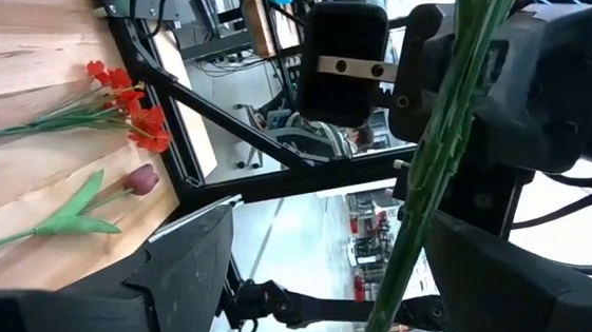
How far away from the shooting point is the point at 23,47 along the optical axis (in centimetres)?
35.9

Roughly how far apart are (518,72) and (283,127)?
289.3 cm

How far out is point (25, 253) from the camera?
32.2 cm

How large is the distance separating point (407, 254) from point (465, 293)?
1.6cm

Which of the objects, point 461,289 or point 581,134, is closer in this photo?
point 461,289

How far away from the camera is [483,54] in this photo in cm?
8.0

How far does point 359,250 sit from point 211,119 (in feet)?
18.23

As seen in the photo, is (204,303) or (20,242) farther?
(20,242)

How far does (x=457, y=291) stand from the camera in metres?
0.09

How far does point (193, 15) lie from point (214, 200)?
2166 millimetres

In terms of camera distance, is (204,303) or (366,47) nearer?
(204,303)

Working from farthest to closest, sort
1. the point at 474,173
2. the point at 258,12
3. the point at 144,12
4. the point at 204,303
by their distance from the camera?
the point at 258,12
the point at 144,12
the point at 474,173
the point at 204,303

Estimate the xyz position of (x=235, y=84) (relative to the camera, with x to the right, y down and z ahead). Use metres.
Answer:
(-0.587, -0.795, 3.360)

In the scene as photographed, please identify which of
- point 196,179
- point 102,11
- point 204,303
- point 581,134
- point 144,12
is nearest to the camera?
point 204,303

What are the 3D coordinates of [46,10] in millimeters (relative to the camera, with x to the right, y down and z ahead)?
(-288, -181, 396)

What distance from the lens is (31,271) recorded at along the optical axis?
1.064ft

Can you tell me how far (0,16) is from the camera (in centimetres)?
34.2

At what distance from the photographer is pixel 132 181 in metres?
0.46

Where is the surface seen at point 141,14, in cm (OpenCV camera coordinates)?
(-23.5, -23.2, 52.2)

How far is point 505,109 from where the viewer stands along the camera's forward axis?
0.10 meters

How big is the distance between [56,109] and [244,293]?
1.502 ft

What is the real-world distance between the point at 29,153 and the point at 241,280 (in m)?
0.47

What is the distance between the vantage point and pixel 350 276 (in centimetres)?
565.3
